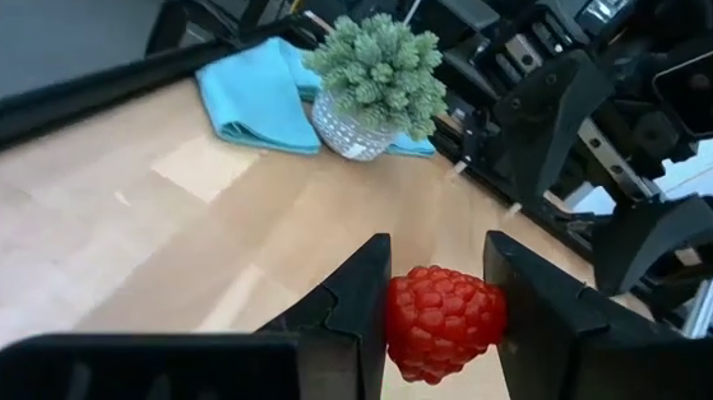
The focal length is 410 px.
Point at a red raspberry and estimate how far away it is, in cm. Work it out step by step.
Location: (445, 322)
Edge pixels: (446, 269), (446, 375)
Apparent size = 375 − 269 = 106 px
Real size ≈ 2.1 cm
Depth = focal length × real size ÷ apparent size = 410 × 2.1 ÷ 106 = 8.1 cm
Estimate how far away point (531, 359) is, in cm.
6.9
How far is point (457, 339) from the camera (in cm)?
8.1
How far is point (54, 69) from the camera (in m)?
1.38
